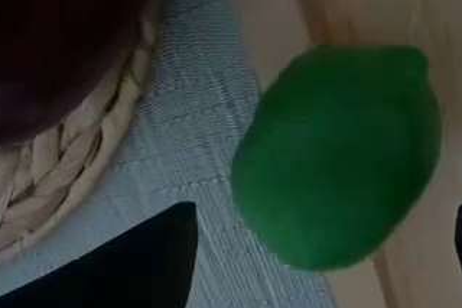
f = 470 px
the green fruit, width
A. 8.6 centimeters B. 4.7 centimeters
B.
